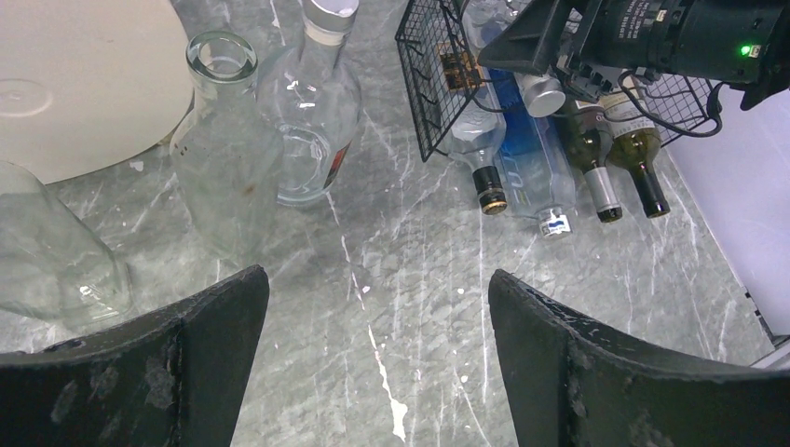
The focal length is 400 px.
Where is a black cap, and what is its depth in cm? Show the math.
Location: (492, 199)
Endpoints: (482, 167), (496, 213)
Size in pixels = sqrt((496 - 482)**2 + (213 - 167)**2) = 48 px
Real size ~ 5.5 cm
Depth = focal length * real size / size in pixels = 400 * 5.5 / 48 = 45.8 cm
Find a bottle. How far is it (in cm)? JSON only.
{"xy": [308, 84], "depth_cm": 29.8}
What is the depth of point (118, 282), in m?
0.33
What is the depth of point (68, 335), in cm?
33.0
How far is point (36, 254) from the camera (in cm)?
21.3
